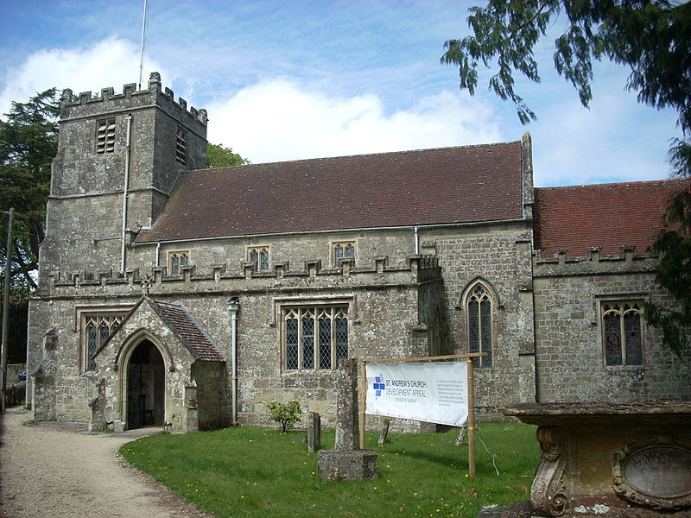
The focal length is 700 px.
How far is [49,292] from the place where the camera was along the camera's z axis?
72.4ft

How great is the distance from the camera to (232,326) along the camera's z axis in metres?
19.9

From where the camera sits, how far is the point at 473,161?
26.5 m

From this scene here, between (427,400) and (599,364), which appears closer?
(427,400)

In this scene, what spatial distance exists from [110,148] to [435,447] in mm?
21182

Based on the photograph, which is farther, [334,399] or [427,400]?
[334,399]

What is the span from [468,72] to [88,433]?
13426 mm

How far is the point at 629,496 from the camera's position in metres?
6.42

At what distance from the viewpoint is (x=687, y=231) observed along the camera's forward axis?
74.8 feet

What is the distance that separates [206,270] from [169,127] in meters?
9.02

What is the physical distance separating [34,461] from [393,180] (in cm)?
1657

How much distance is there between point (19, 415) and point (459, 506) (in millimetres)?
20023

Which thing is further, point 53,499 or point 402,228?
point 402,228

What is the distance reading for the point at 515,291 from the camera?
2247 cm

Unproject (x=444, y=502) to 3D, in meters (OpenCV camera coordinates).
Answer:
(1.38, 3.38, 9.70)

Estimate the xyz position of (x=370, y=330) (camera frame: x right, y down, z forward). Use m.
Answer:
(0.67, 1.94, 18.95)

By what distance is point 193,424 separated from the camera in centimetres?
1798

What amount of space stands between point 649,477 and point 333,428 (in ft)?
42.1

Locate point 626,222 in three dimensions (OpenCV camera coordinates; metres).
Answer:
(9.50, -1.24, 23.56)

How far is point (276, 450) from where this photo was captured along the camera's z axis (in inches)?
578

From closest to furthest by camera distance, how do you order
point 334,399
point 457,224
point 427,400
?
point 427,400 → point 334,399 → point 457,224

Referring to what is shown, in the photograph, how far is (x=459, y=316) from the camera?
22.8 m

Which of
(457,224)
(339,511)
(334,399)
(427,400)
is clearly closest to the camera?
(339,511)
